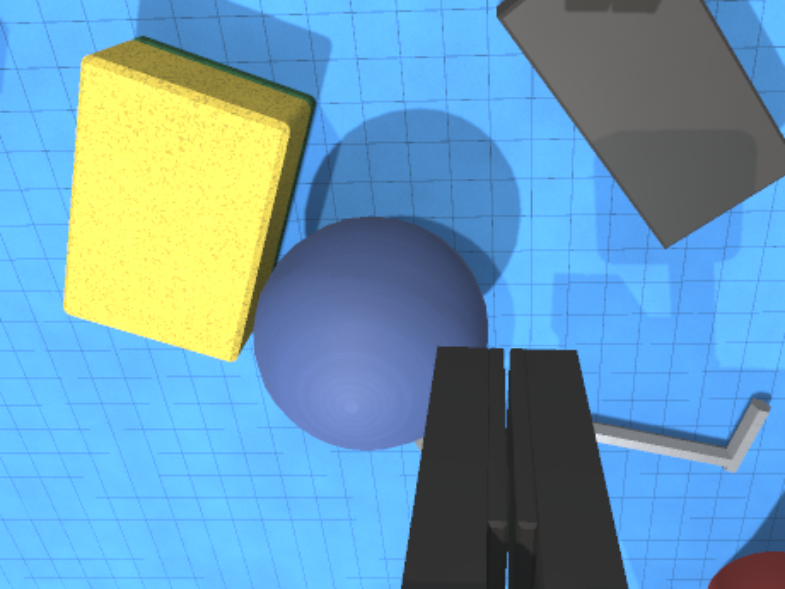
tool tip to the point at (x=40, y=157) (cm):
20.3
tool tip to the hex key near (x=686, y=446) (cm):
19.0
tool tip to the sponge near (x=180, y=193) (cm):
13.3
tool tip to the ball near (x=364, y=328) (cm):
7.5
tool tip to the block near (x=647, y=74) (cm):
11.4
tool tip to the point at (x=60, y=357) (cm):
23.5
